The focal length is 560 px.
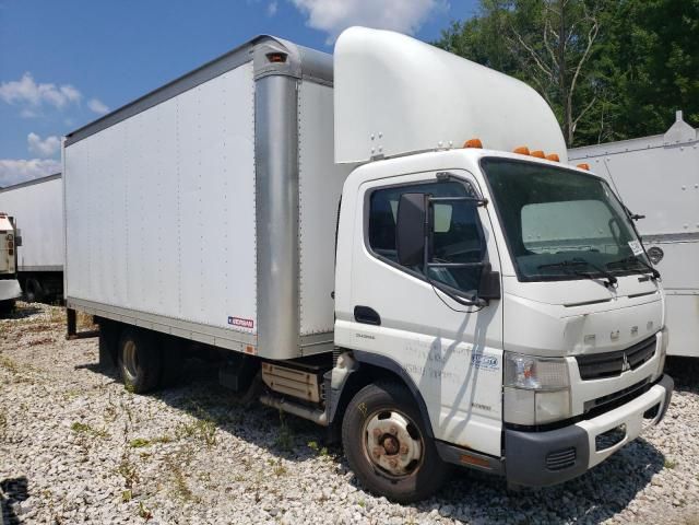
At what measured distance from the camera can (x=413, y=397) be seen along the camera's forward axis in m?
3.90

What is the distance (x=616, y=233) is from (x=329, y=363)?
2.48m

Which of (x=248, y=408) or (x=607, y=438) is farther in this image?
(x=248, y=408)

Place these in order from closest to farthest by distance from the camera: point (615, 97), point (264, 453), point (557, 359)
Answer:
point (557, 359), point (264, 453), point (615, 97)

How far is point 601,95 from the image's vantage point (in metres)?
26.0

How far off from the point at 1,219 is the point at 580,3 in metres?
24.3

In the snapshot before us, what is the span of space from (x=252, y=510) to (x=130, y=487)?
115 cm

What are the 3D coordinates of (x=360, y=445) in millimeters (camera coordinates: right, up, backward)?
(85, -1358, -4168)

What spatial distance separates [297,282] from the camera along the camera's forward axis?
180 inches

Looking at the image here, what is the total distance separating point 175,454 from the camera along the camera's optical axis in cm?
524

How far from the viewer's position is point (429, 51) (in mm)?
4031

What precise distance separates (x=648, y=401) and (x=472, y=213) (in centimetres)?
180

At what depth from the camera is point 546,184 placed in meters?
3.90

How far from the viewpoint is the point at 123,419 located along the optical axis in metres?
6.28

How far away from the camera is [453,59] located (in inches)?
165

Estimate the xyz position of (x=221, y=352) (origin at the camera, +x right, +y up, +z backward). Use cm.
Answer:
(-139, -98, -609)

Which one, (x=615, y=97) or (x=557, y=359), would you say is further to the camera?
(x=615, y=97)

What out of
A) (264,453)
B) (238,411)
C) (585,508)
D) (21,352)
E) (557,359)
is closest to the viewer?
(557,359)

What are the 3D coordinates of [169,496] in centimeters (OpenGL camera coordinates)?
(-141, -183, -441)

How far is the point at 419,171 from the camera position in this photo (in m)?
3.79

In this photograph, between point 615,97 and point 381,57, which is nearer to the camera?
point 381,57

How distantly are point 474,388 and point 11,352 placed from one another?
10528mm

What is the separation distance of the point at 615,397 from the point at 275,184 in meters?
2.88
